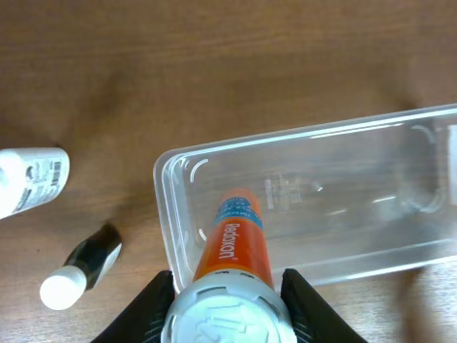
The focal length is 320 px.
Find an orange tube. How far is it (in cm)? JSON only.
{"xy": [235, 247], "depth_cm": 10.7}
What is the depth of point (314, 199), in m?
0.364
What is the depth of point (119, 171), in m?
0.353
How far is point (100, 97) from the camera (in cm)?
34.5
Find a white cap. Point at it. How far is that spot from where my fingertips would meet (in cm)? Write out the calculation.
Where the fingertips would meet: at (228, 286), depth: about 9.5 cm
White cap: at (63, 286), depth: about 25.0 cm
Forward = object depth - fingertip depth = 25.0 - 9.5 = 15.5 cm
Right of the fingertips: about -13.4 cm
Down from the fingertips: about 5.5 cm
Straight-line distance = sqrt(forward^2 + right^2 + down^2) = sqrt(15.5^2 + (-13.4)^2 + 5.5^2) = 21.2 cm
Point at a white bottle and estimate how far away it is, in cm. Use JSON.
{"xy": [18, 182], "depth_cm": 25.9}
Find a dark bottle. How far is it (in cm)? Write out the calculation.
Location: (91, 258)
Edge pixels: (69, 256), (98, 283)
Span in the image = sqrt((98 - 69)^2 + (283 - 256)^2) = 40 px
Real span: about 3.6 cm
Depth = focal length * real span / span in the image = 320 * 3.6 / 40 = 28.8 cm
